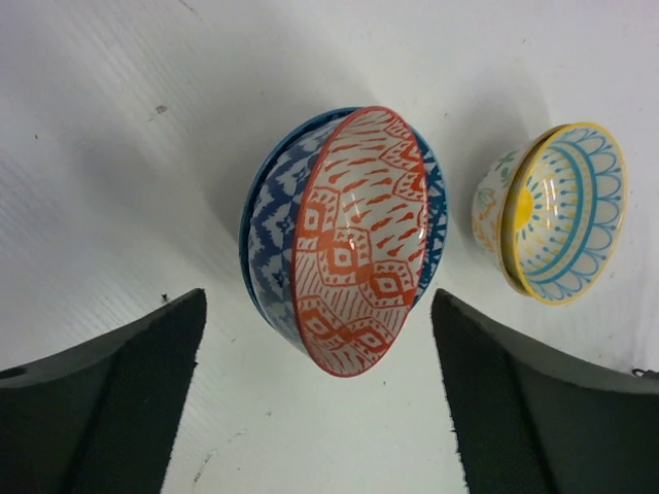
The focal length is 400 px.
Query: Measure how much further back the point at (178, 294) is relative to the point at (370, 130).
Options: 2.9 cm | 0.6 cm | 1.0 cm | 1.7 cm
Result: 2.9 cm
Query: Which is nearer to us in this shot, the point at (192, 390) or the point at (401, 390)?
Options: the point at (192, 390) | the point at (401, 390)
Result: the point at (192, 390)
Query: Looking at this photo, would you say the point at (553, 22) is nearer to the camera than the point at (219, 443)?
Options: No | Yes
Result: No
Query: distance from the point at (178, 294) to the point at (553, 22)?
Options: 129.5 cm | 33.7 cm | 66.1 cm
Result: 33.7 cm
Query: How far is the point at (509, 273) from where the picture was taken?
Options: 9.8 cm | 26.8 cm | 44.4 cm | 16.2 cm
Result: 26.8 cm
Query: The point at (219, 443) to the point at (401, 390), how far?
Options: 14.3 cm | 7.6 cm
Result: 14.3 cm
